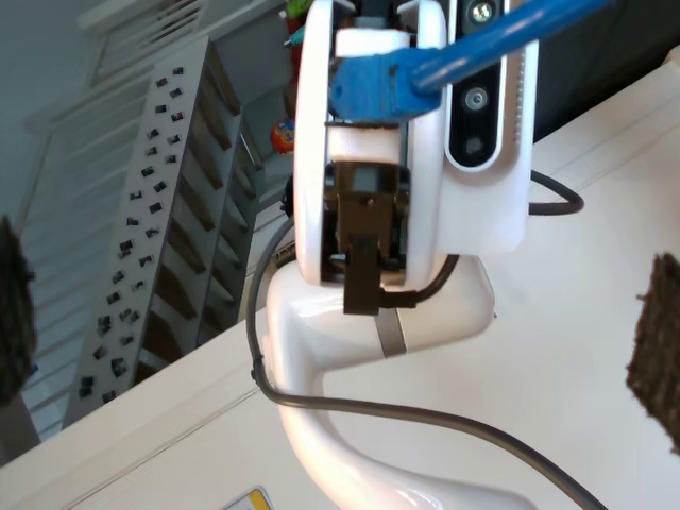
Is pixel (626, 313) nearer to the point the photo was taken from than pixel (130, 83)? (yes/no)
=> yes
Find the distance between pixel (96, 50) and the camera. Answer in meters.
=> approx. 4.70 meters
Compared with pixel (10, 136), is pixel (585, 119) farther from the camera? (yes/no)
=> no
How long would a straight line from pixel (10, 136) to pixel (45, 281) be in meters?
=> approx. 1.30 meters
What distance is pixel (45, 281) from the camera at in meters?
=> approx. 4.14 meters
